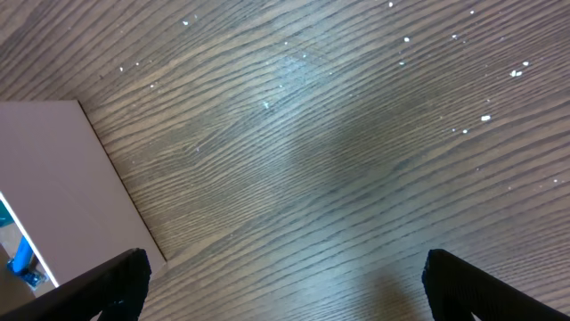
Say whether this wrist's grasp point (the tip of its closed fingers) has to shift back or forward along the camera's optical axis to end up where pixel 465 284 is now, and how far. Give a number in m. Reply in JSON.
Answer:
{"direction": "back", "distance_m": 0.022}

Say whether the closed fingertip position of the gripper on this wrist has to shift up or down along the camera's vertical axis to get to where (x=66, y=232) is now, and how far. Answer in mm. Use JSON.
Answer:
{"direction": "down", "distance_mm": 21}

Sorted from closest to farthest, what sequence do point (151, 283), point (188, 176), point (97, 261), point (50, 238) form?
point (50, 238) → point (97, 261) → point (188, 176) → point (151, 283)

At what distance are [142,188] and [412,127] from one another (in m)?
0.261

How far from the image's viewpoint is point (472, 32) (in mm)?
218

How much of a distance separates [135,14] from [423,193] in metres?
0.296

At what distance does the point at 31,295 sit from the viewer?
13.40 inches

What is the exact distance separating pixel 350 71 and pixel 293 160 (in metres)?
0.089

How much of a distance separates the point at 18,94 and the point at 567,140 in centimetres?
49.5

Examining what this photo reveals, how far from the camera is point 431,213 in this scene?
0.251 m

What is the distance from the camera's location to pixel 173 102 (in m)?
0.265

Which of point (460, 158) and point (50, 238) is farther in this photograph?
point (460, 158)

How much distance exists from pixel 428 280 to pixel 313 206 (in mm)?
176

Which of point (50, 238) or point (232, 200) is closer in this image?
point (50, 238)

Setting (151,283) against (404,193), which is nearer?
(404,193)

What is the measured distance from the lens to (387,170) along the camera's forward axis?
0.818 ft

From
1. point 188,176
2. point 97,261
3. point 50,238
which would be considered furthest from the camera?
point 188,176

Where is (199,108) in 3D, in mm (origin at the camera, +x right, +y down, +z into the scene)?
(-76, -46, 263)

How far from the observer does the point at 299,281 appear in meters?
0.285

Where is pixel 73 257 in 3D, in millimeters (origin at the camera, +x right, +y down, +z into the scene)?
(-157, 74, 215)

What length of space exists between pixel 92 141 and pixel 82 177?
0.143ft

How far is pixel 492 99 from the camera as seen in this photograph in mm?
225

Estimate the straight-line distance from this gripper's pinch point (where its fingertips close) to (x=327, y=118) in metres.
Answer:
0.173

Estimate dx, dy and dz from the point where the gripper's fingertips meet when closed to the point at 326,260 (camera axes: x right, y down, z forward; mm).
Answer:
(42, 62, 181)

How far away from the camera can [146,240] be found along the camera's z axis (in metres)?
0.290

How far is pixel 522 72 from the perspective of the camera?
0.218 metres

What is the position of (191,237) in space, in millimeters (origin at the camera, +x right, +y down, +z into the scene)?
(-92, 80, 293)
